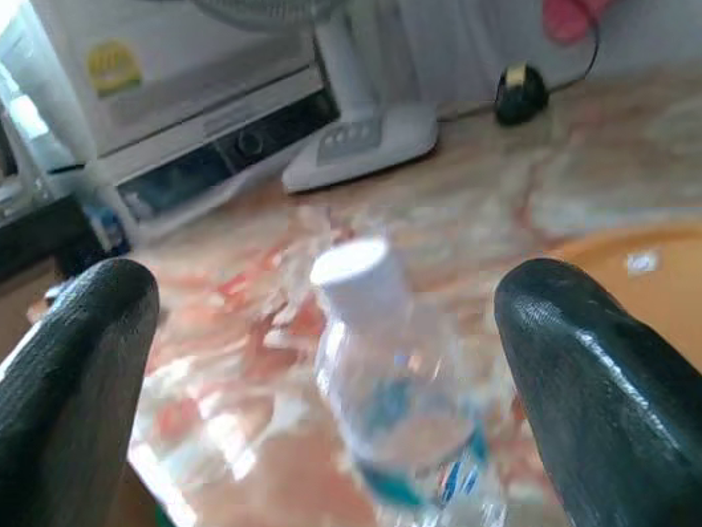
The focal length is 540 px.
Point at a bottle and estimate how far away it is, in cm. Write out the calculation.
Position in the image: (389, 377)
Opposite edges: (343, 433), (462, 382)
Span in the image = √((462 - 343)² + (433 - 382)²) = 129 px
Actual span ≈ 4.9 cm
Distance from the camera = focal length × actual span / span in the image = 540 × 4.9 / 129 = 20.5 cm
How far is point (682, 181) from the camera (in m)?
0.44
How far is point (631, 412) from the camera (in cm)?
6.2
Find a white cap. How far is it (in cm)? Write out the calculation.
Position in the image: (360, 284)
Opposite edges: (322, 298), (400, 265)
Span in the image = √((400 - 322)² + (298 - 265)²) = 85 px
Actual span ≈ 3.0 cm
Distance from the camera = focal length × actual span / span in the image = 540 × 3.0 / 85 = 19.1 cm
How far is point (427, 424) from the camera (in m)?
0.20
